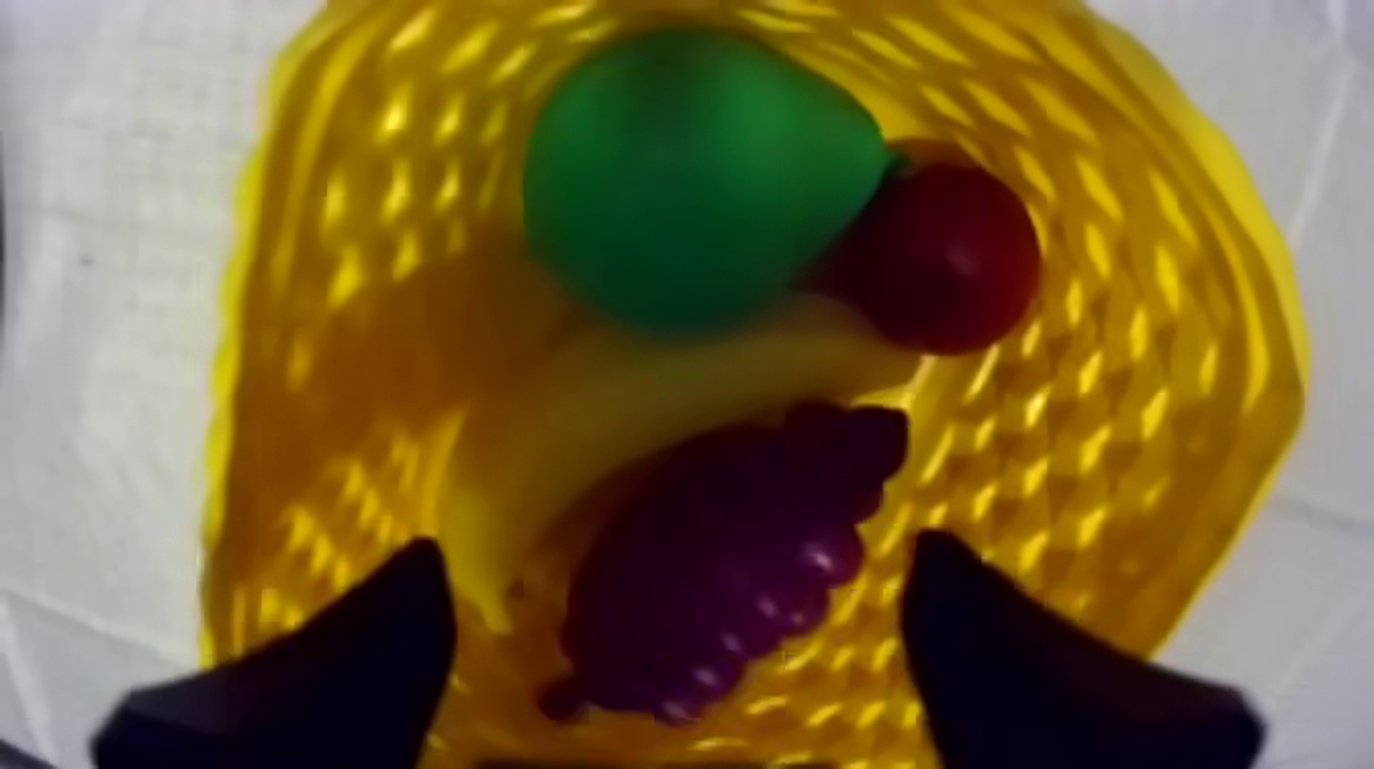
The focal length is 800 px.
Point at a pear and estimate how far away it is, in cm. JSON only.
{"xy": [696, 174], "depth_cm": 14.3}
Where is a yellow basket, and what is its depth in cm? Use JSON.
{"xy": [1176, 410], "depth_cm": 15.4}
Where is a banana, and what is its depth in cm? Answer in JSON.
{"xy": [614, 420], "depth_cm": 18.1}
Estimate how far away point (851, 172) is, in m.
0.160
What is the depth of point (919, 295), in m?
0.173
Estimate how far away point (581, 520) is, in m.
0.188
